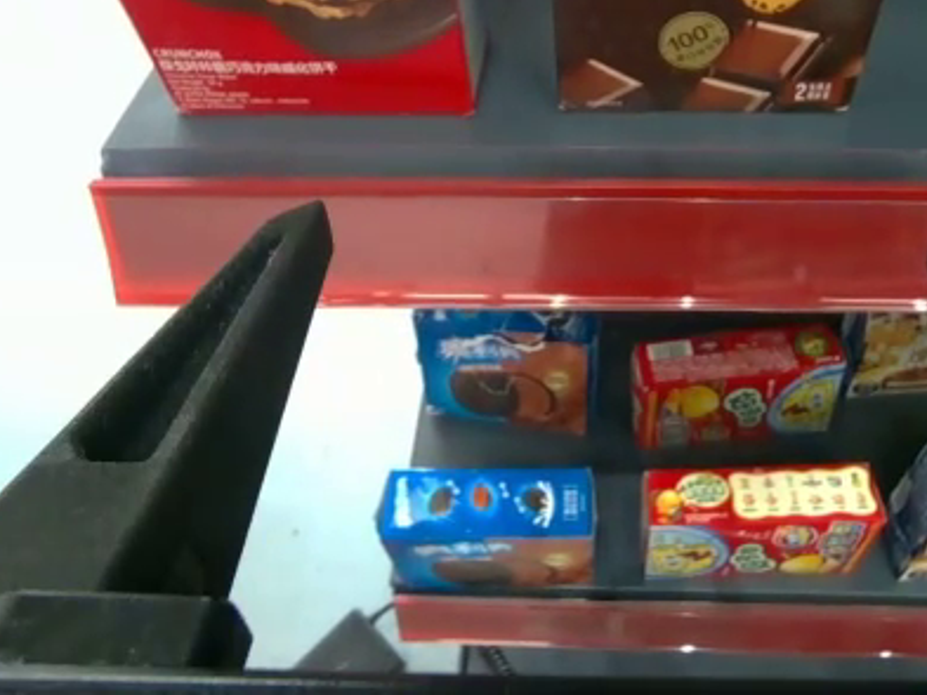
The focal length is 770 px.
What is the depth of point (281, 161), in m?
0.233
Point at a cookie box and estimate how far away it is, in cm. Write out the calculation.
Location: (786, 519)
Endpoints: (647, 525), (883, 517)
Apparent size = √((883 - 647)² + (525 - 517)²) = 236 px
Actual size ≈ 14.8 cm
Distance = focal length × actual size / apparent size = 770 × 14.8 / 236 = 48.3 cm
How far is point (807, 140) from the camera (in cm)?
23.1
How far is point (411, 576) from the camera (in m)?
0.505
